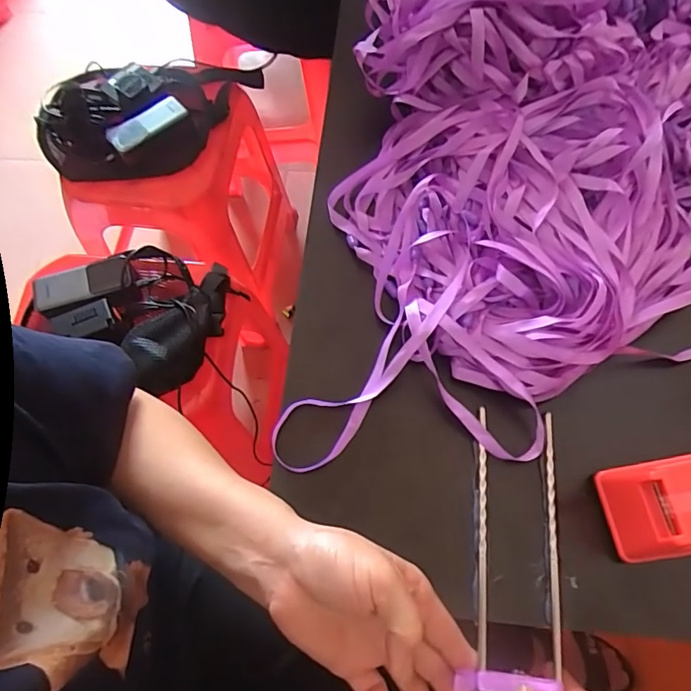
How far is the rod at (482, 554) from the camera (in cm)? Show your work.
Opposite edges: (482, 407), (482, 670)
Physical span ≈ 18.1 cm
Span in pixels = 670 − 407 = 263 px
Focal length ≈ 520 px
Distance from the camera = focal length × physical span ÷ span in pixels = 520 × 18.1 ÷ 263 = 35.8 cm
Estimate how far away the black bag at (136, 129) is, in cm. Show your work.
Opposite edges: (50, 97), (264, 85)
Physical span ≈ 36.7 cm
Span in pixels = √((264 − 50)² + (97 − 85)²) = 214 px
Distance from the camera = focal length × physical span ÷ span in pixels = 520 × 36.7 ÷ 214 = 89.2 cm
